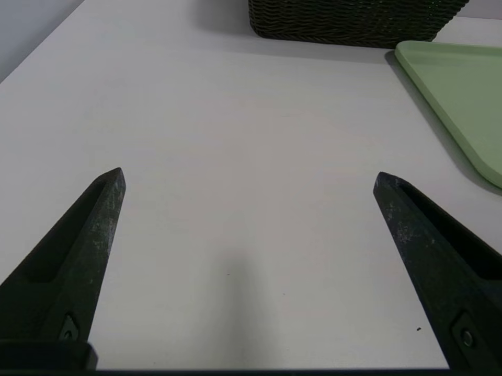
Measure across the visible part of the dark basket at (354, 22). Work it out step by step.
True size: about 23.4 cm
Opposite edges: (251, 24), (445, 24)
Size in the image = 445 - 251 = 194 px
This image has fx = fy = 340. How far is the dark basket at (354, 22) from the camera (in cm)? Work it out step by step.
Depth = focal length * true size / size in the image = 340 * 23.4 / 194 = 41.0 cm
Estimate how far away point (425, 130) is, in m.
0.31
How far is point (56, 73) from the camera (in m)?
0.35
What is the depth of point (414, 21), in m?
0.40
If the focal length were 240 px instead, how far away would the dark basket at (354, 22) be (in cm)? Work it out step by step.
Depth = focal length * true size / size in the image = 240 * 23.4 / 194 = 28.9 cm
